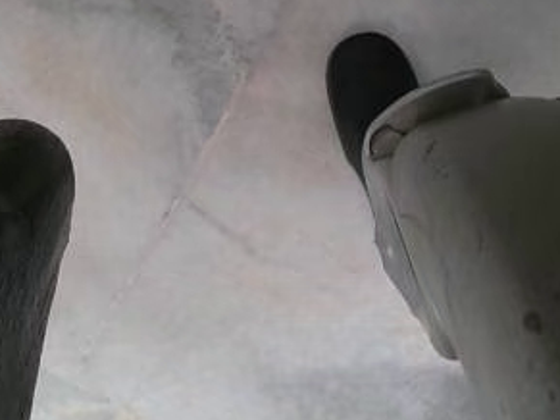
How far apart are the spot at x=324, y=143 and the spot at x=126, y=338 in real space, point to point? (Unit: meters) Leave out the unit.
0.228
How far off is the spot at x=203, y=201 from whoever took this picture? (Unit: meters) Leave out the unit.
0.623
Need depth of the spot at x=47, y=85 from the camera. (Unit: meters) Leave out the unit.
0.606
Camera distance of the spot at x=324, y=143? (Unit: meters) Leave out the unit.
0.606
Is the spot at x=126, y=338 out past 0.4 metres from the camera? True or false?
true
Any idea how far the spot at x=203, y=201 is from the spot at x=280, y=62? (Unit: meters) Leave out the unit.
0.125
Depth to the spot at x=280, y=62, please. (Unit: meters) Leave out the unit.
0.592
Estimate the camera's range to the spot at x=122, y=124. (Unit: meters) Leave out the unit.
0.611
